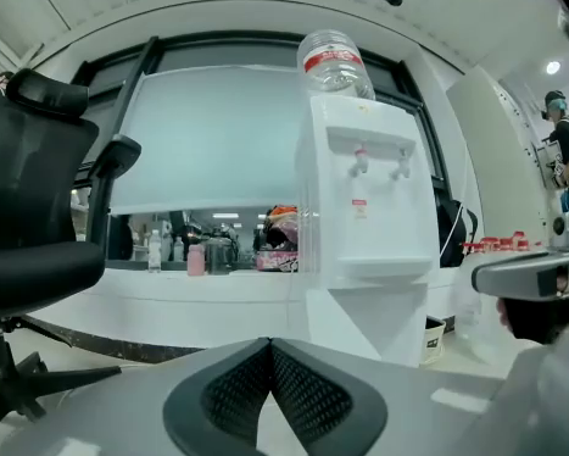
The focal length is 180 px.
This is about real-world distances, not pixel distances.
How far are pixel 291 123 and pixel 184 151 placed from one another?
2.375 feet

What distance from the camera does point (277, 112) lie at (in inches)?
46.95

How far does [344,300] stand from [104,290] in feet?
2.969

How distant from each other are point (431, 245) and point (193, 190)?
3.678ft

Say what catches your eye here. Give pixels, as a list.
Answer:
- bottle [333,60]

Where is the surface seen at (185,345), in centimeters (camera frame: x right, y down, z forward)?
(-37.8, 44.9, 56.0)

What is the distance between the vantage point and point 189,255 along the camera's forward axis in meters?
0.715

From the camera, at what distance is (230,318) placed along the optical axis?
612mm

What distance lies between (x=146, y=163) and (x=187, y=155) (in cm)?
27.5

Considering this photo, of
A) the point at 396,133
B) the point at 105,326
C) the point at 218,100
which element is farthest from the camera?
the point at 218,100

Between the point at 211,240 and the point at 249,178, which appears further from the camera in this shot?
the point at 249,178

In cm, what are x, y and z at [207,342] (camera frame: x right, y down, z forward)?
(-28.9, 43.0, 57.8)

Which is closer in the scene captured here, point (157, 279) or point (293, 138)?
point (157, 279)

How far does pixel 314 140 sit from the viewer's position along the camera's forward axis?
37.8cm

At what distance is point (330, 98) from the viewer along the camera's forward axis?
0.396m

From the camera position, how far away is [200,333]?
1.906ft

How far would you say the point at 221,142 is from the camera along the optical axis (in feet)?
3.572

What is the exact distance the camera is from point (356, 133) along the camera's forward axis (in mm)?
393
